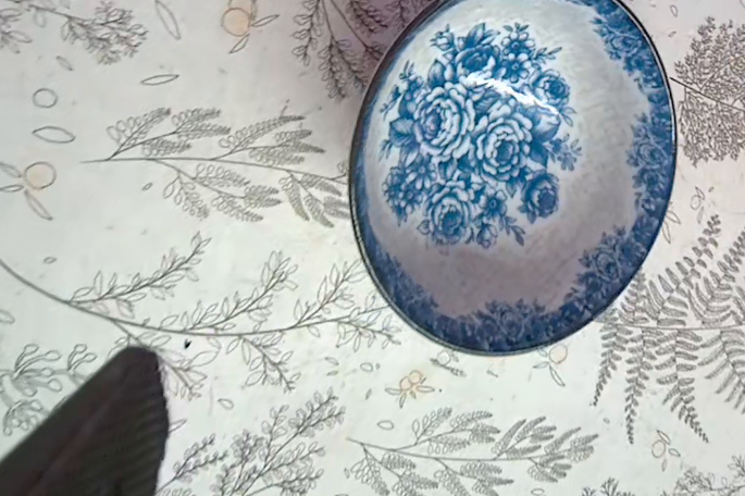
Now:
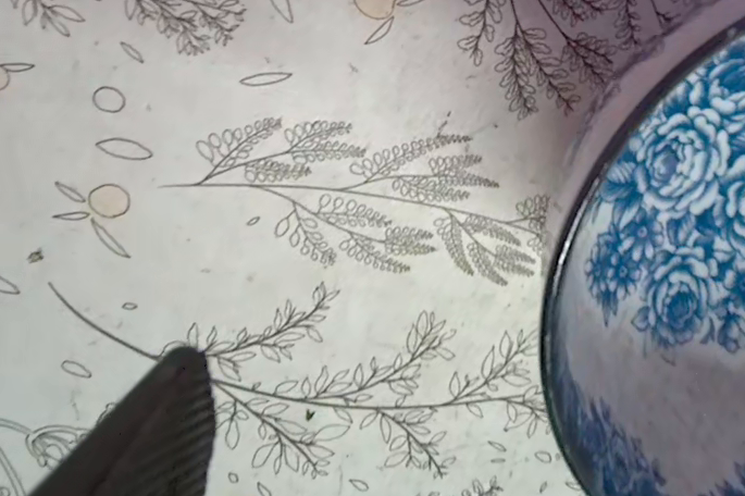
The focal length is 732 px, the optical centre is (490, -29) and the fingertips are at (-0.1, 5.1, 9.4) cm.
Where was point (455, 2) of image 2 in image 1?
[290, 23]
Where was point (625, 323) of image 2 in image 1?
[413, 228]
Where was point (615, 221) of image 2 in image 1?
[402, 160]
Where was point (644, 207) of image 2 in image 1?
[422, 152]
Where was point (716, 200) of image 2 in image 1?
[469, 148]
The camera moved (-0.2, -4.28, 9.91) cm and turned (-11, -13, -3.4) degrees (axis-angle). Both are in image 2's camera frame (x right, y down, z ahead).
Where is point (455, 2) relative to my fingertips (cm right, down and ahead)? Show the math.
In image 1: (290, 23)
Lens distortion: small
Corrected for the turn = (290, 23) rotated by (11, 13, 3.4) degrees = (462, -125)
Parallax in y = -125 - 2 = -127 px
Pixels from centre = -125 - (-29) = -96 px
Depth = (focal length * move down - pixels from centre * move ahead) / parallax = (732 * (-4.28) - (-96) * 9.91) / (-127) = (-3132.96 - (-951.36)) / (-127) = -2181.6 / (-127) = 17.2 cm
Right of the camera = (x - centre x) * depth / focal length = (455 - 490) * 17.2 / 732 = -0.8 cm
Down from the camera = (y - centre y) * depth / focal length = (2 - (-29)) * 17.2 / 732 = 0.7 cm
Offset = (right, down, depth) - fingertips = (-0.8, 0.7, 17.2) - (-0.1, 5.1, 9.4) = (-0.7, -4.4, 7.8) cm
Between the fingers? no
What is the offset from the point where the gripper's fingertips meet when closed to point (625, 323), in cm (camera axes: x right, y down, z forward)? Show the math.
In image 1: (413, 228)
Lens distortion: small
Corrected for the turn = (413, 228) rotated by (11, 13, 3.4) degrees = (570, 78)
Parallax in y = 78 - 323 = -245 px
Pixels from centre = 78 - (-29) = 107 px
Depth = (focal length * move down - pixels from centre * move ahead) / parallax = (732 * (-4.28) - 107 * 9.91) / (-245) = (-3132.96 - 1060.37) / (-245) = -4193.33 / (-245) = 17.1 cm
Right of the camera ≈ 3.2 cm
Down from the camera ≈ 7.7 cm
Offset = (right, down, depth) - fingertips = (3.2, 7.7, 17.1) - (-0.1, 5.1, 9.4) = (3.3, 2.6, 7.7) cm
Between the fingers? no
